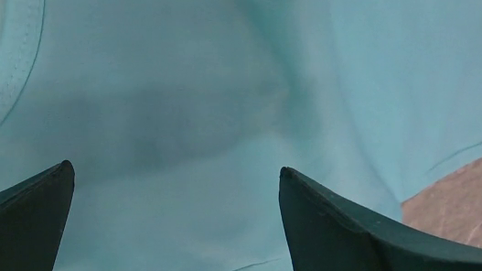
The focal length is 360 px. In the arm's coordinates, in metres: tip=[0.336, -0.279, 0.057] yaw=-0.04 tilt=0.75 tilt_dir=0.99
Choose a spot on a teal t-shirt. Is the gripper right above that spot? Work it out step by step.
Teal t-shirt: at (185, 52)
Going straight down, the gripper lands at: (143, 145)
Offset right in the image ≈ 0.022 m
Offset up in the image ≈ 0.047 m
Image right, in the arm's axes = (cos(yaw), sin(yaw)) = (cos(-0.04), sin(-0.04)) = (0.999, -0.040)
Image up, in the arm's axes = (-sin(yaw), cos(yaw)) = (0.040, 0.999)
Move = offset right × image right + offset up × image up = 0.022 × (0.999, -0.040) + 0.047 × (0.040, 0.999) = (0.024, 0.046) m
Target = tip + move = (0.336, -0.279) + (0.024, 0.046) = (0.360, -0.233) m
Length of the move = √(0.024² + 0.046²) = 0.052 m
Lined up (within 0.02 m)? 0.052 ≥ 0.02, so no
